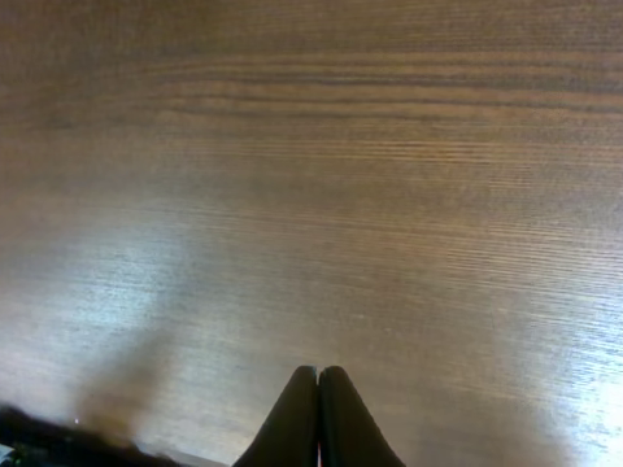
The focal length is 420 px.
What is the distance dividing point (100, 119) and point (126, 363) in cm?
21.3

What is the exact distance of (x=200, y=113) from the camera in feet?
0.951

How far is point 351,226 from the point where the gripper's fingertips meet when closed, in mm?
186

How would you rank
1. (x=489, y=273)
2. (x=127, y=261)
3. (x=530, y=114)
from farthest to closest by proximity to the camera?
(x=127, y=261), (x=489, y=273), (x=530, y=114)

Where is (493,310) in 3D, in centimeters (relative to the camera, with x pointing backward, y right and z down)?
(-25.8, 11.3, 4.8)

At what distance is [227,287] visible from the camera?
32.1 centimetres

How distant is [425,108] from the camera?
0.240 meters

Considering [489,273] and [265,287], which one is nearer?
[489,273]

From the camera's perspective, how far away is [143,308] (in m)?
0.357

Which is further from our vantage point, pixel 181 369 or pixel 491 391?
pixel 181 369

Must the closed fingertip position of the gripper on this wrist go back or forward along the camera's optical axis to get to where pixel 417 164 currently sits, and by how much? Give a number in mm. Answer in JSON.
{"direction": "forward", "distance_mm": 156}

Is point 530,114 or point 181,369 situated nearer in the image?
point 530,114

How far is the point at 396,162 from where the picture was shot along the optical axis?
0.254 metres

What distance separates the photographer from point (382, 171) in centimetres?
25.9

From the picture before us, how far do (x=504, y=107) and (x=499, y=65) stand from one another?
2.2 centimetres

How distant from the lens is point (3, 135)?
357 mm

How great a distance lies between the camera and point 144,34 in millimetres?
288

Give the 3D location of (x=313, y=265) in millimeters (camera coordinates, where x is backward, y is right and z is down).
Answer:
(-292, 2, 22)

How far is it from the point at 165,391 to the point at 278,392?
0.113 meters

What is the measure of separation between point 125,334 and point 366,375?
0.216m

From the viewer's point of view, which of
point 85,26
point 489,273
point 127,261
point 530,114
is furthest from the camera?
point 127,261

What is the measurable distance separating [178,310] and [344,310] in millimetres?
141

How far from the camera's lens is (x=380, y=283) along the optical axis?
27.9 centimetres

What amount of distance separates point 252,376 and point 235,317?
5.2cm

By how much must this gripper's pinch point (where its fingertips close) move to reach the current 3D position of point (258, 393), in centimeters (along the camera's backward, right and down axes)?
(-24.5, -4.4, 9.5)

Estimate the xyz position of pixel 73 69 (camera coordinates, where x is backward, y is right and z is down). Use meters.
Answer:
(-0.315, -0.178, -0.123)

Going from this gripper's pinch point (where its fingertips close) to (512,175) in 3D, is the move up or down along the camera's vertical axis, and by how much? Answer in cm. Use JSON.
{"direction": "up", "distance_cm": 6.7}
